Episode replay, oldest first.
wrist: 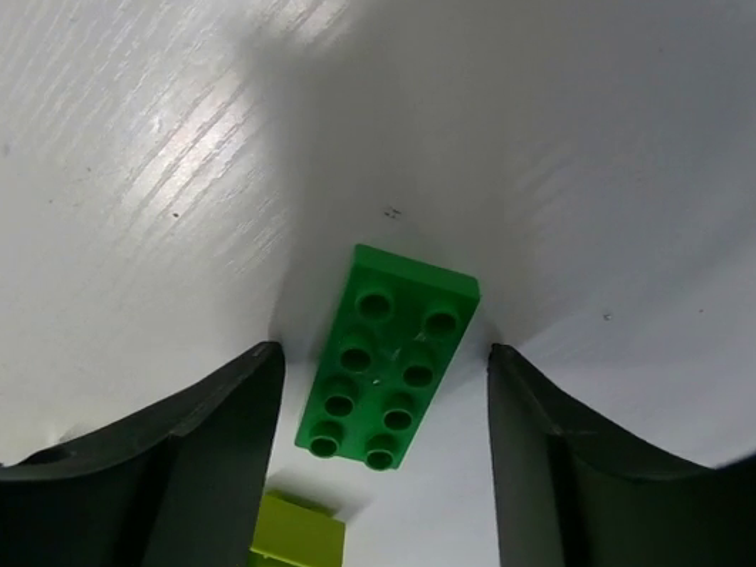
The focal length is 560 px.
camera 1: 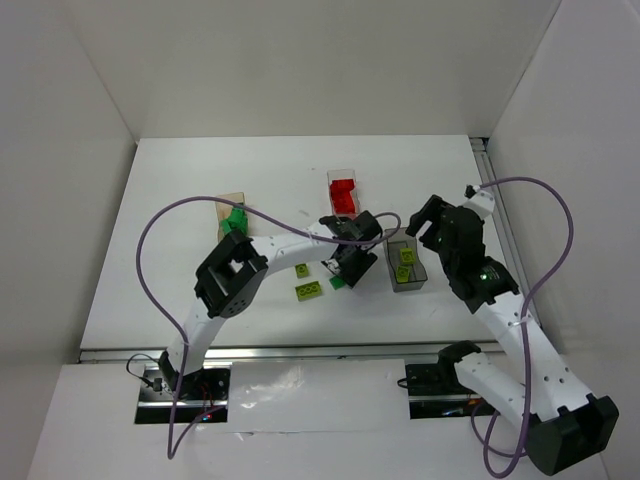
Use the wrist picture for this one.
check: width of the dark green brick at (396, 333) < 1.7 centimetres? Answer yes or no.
no
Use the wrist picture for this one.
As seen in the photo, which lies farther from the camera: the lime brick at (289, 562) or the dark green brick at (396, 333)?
the lime brick
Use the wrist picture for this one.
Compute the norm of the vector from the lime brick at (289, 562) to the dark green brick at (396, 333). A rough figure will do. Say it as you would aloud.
eight centimetres
